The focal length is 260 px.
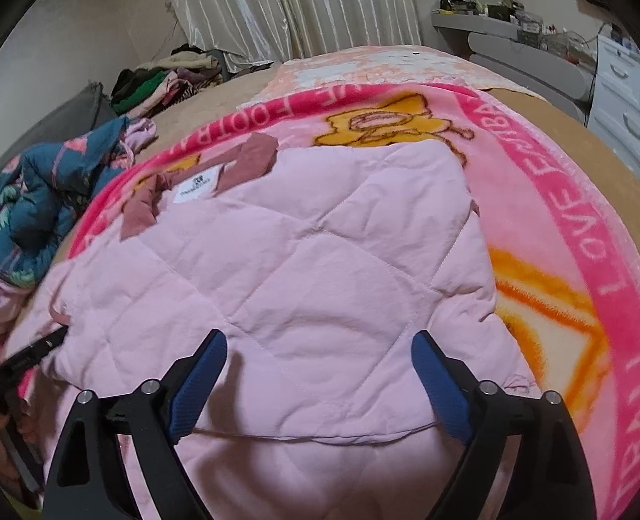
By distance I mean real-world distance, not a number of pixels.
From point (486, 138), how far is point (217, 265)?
330mm

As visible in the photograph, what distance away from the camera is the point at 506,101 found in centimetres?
33.7

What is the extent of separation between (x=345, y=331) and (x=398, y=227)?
2.41 inches

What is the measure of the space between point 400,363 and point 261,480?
0.09 meters

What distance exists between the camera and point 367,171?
16.8 cm

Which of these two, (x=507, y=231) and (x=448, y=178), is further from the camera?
(x=507, y=231)

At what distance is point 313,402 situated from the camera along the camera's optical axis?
97mm

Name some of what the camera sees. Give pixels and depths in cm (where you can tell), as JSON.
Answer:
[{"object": "blue quilt", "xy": [29, 198]}, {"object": "collar", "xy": [253, 161], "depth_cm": 25.8}, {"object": "curtain", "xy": [300, 21]}, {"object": "jacket", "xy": [321, 262], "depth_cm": 13.2}, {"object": "bare tan bedcover", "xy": [617, 156]}]

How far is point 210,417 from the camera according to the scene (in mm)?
100

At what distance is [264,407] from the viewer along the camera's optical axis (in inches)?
3.87

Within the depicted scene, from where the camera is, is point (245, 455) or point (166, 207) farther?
point (166, 207)

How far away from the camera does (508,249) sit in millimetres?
161

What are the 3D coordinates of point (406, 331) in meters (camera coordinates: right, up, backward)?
(0.038, -0.031, -0.106)

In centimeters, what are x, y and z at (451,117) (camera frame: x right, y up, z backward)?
(18.6, 20.2, -29.2)

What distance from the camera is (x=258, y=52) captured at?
1.82 meters

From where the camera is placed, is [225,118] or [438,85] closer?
[438,85]

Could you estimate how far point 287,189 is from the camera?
177mm

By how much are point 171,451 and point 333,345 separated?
0.08 metres
